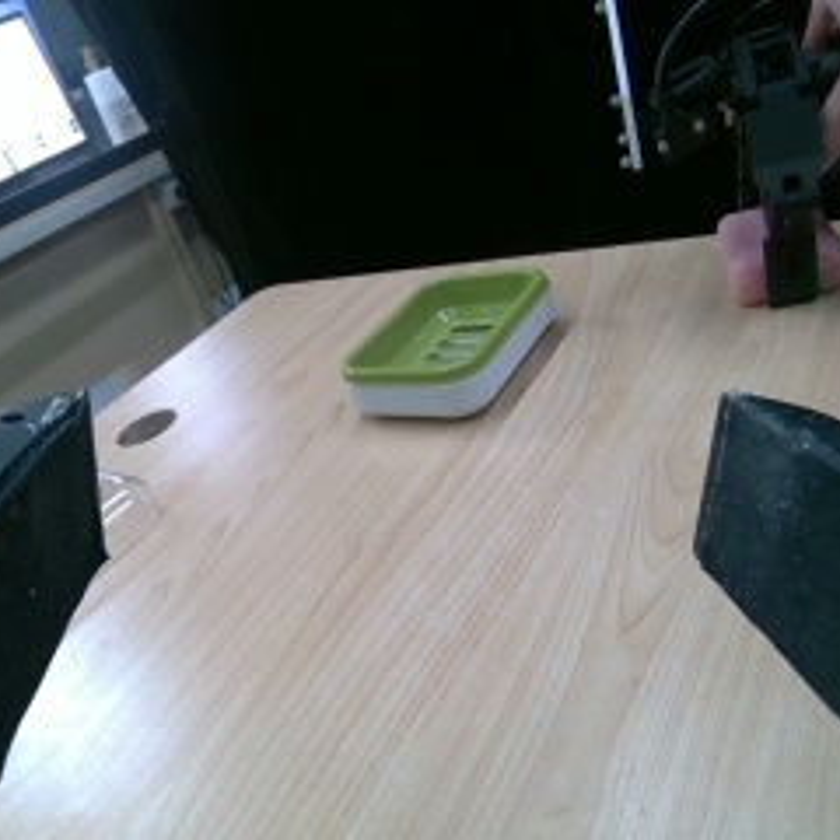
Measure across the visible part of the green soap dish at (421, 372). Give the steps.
Actual span ≈ 13.2 cm
Opposite edges: (379, 415), (537, 271)
Span in the image = sqrt((537 - 379)^2 + (415 - 271)^2) = 214 px
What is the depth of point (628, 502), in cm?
32.1
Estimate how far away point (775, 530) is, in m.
0.086
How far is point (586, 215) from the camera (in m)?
0.854
